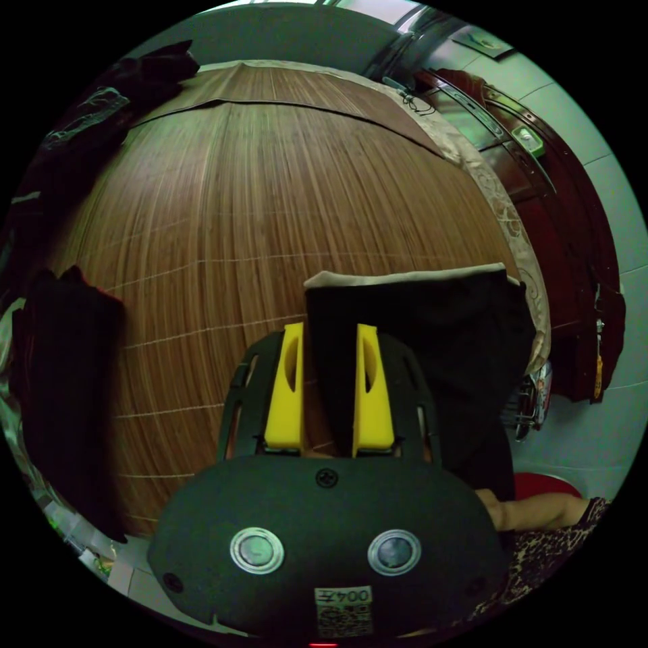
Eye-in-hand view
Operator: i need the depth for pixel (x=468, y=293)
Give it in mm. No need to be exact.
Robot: 257
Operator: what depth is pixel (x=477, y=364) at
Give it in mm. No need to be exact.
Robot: 260
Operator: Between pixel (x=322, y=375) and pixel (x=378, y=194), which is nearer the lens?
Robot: pixel (x=322, y=375)
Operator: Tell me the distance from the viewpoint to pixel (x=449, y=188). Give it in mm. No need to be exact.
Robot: 390
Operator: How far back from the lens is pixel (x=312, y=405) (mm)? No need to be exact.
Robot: 185
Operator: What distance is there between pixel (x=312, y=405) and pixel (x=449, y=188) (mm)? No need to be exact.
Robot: 640
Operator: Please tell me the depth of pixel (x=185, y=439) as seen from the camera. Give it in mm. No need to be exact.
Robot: 136
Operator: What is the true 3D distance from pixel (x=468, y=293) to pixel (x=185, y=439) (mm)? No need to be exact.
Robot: 421
